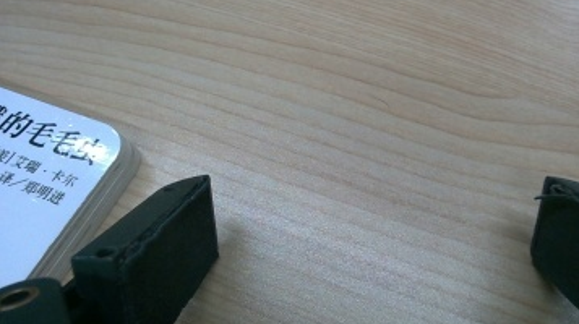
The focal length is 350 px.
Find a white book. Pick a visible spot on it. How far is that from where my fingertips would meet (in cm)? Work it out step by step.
Where the fingertips would meet: pixel (369, 188), depth ~ 11.2 cm
White book: pixel (68, 162), depth ~ 9.9 cm
Forward = object depth - fingertip depth = 9.9 - 11.2 = -1.3 cm
Right of the fingertips ~ -8.6 cm
Down from the fingertips ~ -0.8 cm
Distance = sqrt(forward**2 + right**2 + down**2) = sqrt((-1.3)**2 + (-8.6)**2 + (-0.8)**2) = 8.7 cm
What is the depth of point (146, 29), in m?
0.138
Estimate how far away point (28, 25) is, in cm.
14.0
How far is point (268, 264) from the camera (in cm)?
9.7
